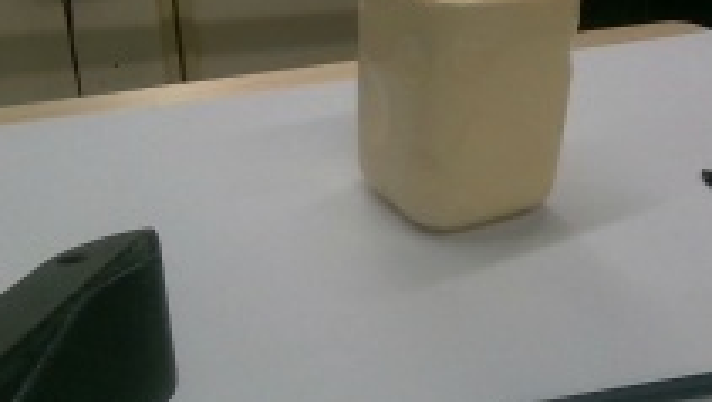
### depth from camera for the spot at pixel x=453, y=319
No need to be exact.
11 in

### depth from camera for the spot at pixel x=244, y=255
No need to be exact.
13 in

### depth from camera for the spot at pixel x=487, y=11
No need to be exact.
11 in

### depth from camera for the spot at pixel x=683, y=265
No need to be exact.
12 in

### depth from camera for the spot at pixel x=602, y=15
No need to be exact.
61 in

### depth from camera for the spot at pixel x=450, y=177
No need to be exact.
13 in

